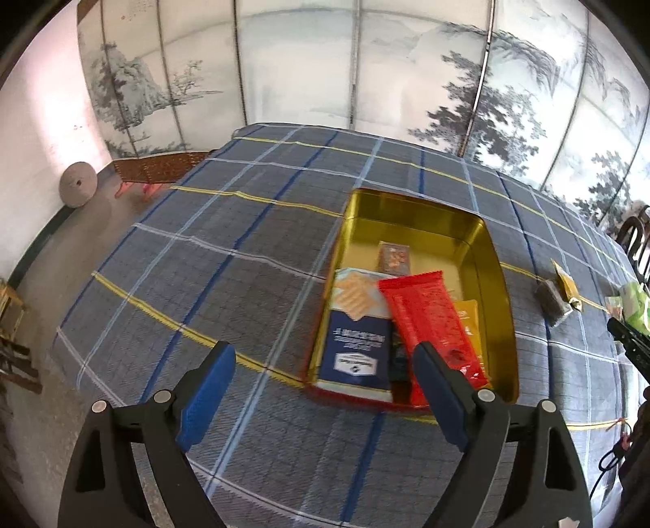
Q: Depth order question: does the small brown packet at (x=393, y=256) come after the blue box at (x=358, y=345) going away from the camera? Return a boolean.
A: True
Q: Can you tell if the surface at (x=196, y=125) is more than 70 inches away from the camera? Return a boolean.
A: False
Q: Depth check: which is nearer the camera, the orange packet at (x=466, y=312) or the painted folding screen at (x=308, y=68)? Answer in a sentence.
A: The orange packet is nearer.
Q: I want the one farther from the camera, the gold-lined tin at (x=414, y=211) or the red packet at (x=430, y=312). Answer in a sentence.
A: The gold-lined tin sits farther back.
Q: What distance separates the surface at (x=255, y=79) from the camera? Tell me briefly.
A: About 32.1 inches.
